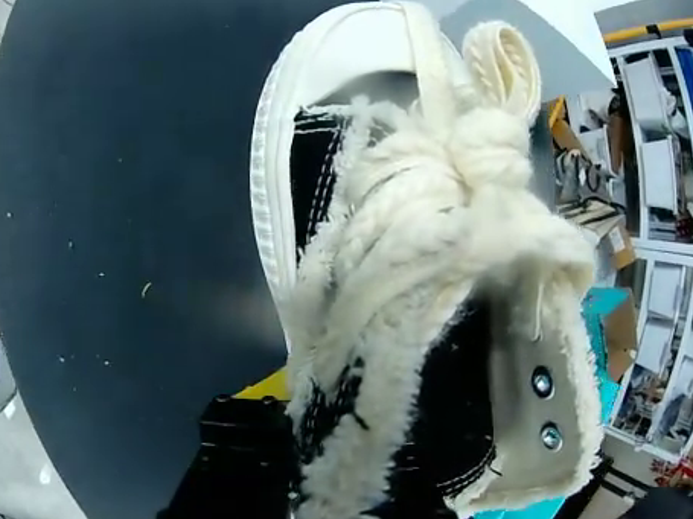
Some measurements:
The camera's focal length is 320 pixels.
### Which has the larger depth value, the spot at (x=573, y=131) or the spot at (x=227, y=219)?
the spot at (x=573, y=131)

### For this image, is the spot at (x=177, y=96) less than 8 centimeters away from the camera? Reply YES or NO.
NO

### What's the range from the camera to the spot at (x=242, y=294)? Roughly is fine.
23 centimeters

### Depth to the spot at (x=104, y=407), please. Roughly is fine.
19 centimeters

### How far is the spot at (x=107, y=312) away from the spot at (x=227, y=219)? Roughly is fine.
12 centimeters

### I need the actual distance from the spot at (x=177, y=96) to the spot at (x=242, y=294), not the on-screen one. Roughly is fine.
16 centimeters

### Guess how far the spot at (x=236, y=96) is from the lens. Roughly is fine.
21 centimeters

